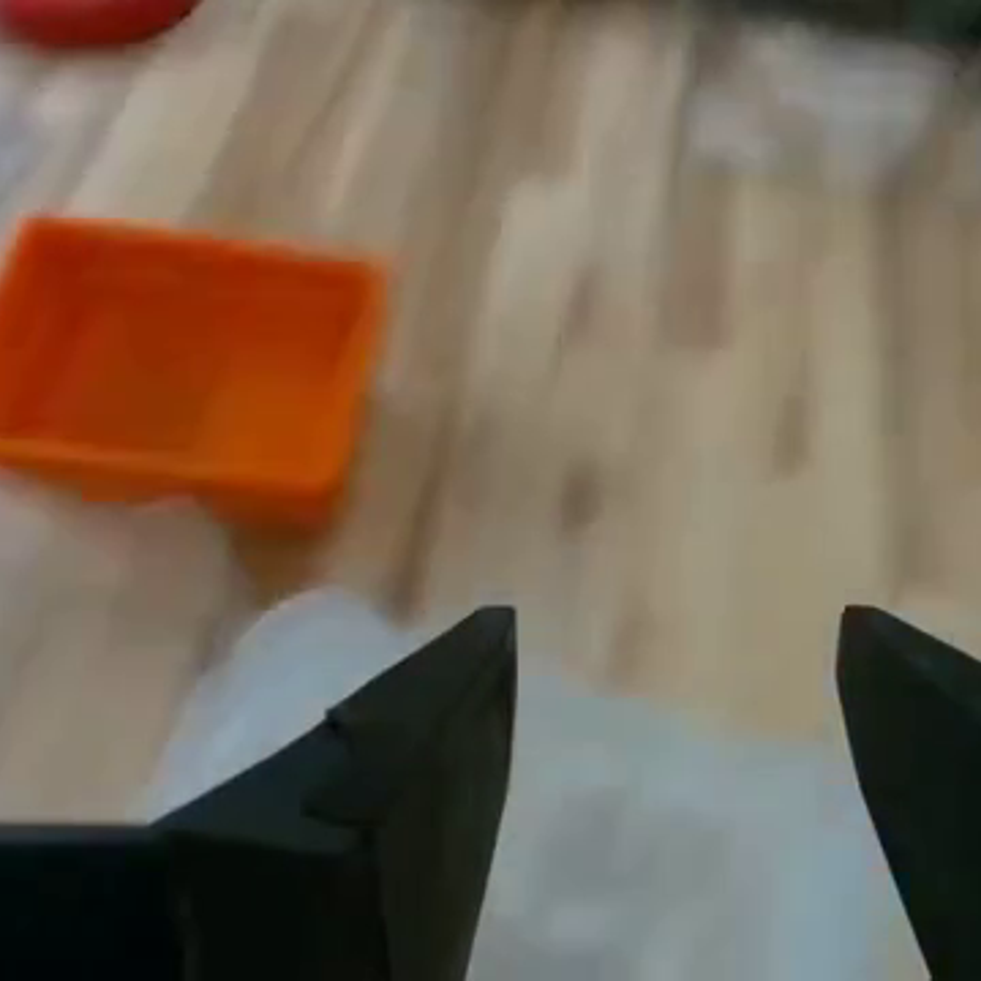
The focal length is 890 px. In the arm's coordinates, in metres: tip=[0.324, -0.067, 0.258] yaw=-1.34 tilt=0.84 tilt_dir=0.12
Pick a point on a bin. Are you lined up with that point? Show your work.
Bin: at (606, 816)
Going straight down, the gripper lands at: (551, 868)
Error right in the picture ≈ 0.022 m
Error up in the picture ≈ 0.021 m
Picture right, in the arm's axes = (cos(yaw), sin(yaw)) = (cos(-1.34), sin(-1.34)) = (0.229, -0.973)
Picture up, in the arm's axes = (-sin(yaw), cos(yaw)) = (0.973, 0.229)
Move = error right × picture right + error up × picture up = 0.022 × (0.229, -0.973) + 0.021 × (0.973, 0.229) = (0.025, -0.017) m
Goal = tip + move = (0.324, -0.067) + (0.025, -0.017) = (0.349, -0.084) m
Distance to move = √(0.025² + (-0.017)²) = 0.030 m
Lined up (within 0.02 m)? 0.030 ≥ 0.02, so no
